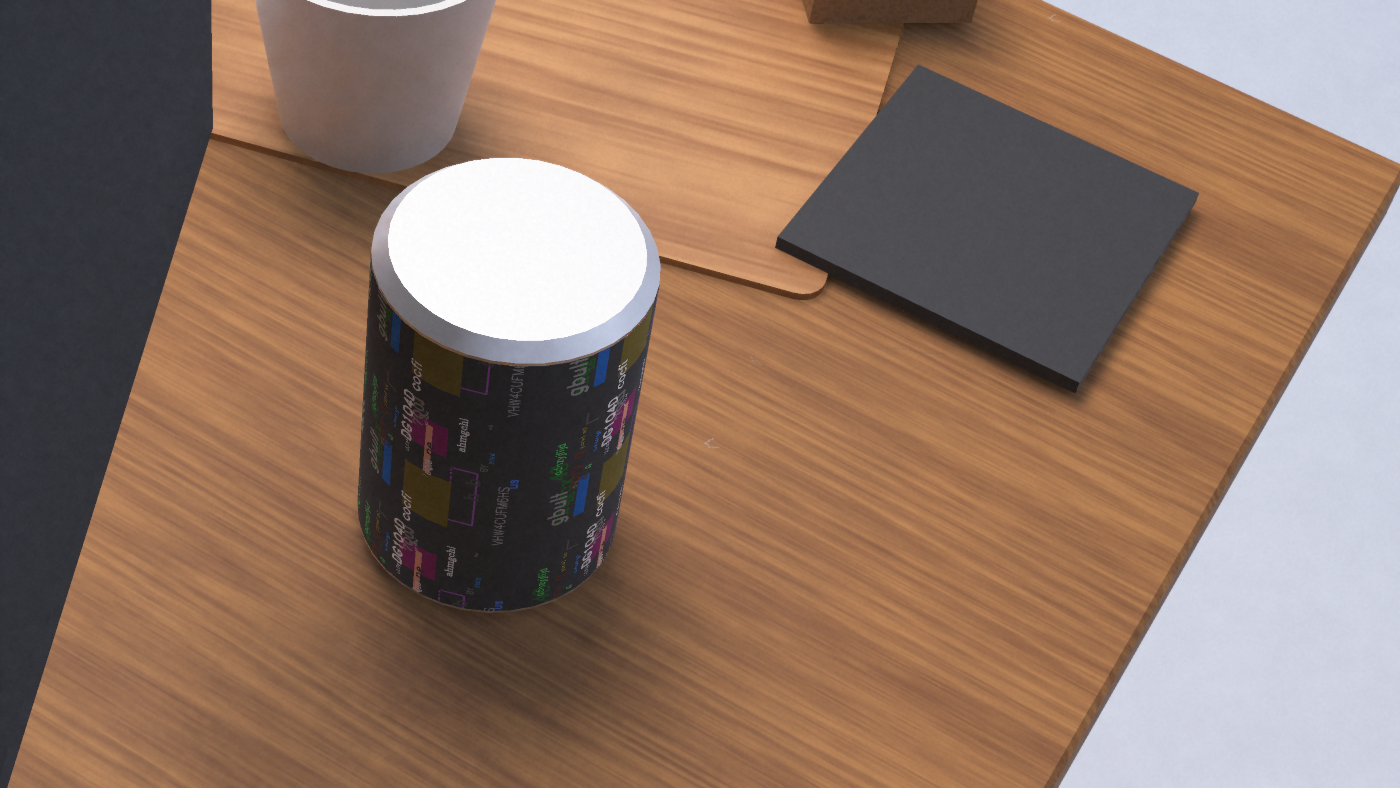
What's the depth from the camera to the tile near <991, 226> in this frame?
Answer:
0.797 m
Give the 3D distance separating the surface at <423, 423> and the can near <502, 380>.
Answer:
0.032 m
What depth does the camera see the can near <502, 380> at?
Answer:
0.598 m
